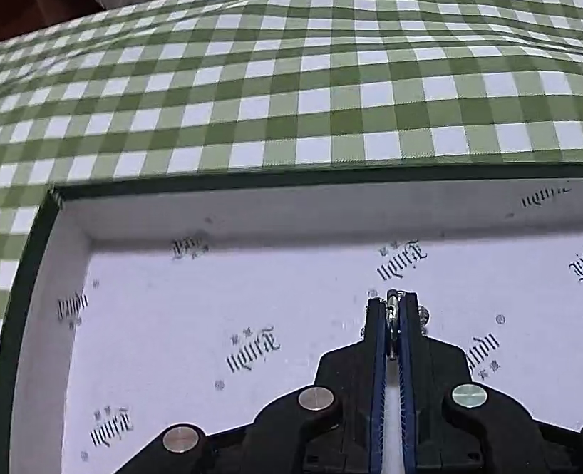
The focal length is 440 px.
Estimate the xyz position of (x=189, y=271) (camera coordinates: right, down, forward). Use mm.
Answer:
(-38, 13, 159)

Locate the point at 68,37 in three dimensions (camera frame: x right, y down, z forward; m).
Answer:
(-0.204, -0.162, 0.317)

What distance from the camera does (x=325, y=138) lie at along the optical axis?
18.5 cm

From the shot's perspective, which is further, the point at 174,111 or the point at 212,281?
the point at 174,111

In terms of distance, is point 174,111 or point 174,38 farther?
point 174,38

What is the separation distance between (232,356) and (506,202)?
0.106 m

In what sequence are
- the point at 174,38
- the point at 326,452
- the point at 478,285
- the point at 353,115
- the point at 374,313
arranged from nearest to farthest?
1. the point at 326,452
2. the point at 374,313
3. the point at 478,285
4. the point at 353,115
5. the point at 174,38

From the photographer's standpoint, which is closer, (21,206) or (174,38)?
(21,206)

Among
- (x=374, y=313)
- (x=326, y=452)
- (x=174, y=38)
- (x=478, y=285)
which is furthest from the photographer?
(x=174, y=38)

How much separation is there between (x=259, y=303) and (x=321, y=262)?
26mm

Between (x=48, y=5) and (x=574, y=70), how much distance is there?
1.959 metres

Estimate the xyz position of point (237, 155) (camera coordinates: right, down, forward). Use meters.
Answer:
(-0.024, -0.035, 0.188)

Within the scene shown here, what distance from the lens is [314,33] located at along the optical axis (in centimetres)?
23.9

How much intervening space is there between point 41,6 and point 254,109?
1.889 metres

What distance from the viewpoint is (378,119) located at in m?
0.184

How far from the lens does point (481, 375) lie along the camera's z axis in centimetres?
12.5

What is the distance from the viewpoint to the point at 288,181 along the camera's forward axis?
5.33 inches

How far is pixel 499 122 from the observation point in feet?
0.560

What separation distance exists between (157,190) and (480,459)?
122 mm

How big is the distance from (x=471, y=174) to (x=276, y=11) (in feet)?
0.635

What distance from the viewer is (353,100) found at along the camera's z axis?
0.191m

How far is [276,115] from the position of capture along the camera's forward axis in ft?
0.645

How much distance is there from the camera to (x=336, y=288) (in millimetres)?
148
